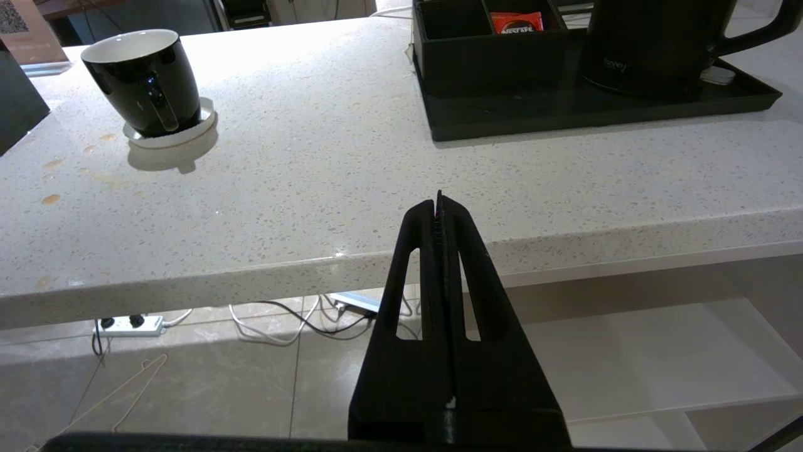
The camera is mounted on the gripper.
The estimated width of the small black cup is 8.1 cm.
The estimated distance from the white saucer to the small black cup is 6.0 cm.
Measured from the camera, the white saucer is 40.7 cm away.
